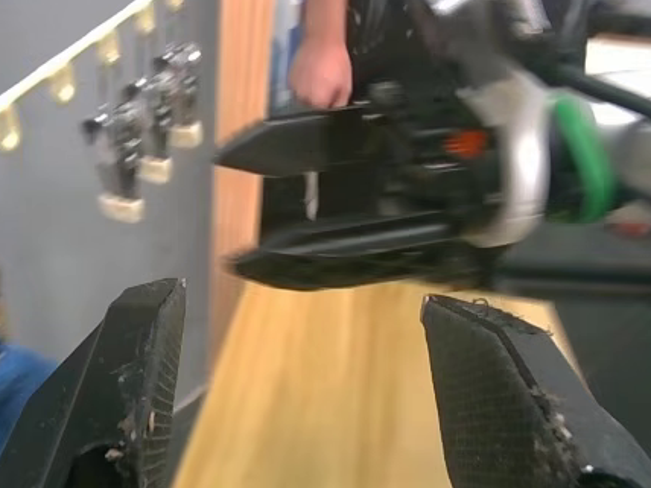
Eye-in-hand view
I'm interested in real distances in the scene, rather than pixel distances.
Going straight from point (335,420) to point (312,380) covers 4.7 cm.
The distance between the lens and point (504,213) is 21.4 cm.
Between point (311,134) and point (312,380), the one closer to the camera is point (311,134).
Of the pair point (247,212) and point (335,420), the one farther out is point (247,212).
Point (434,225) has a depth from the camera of 21.4 cm.
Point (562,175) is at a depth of 22.5 cm.
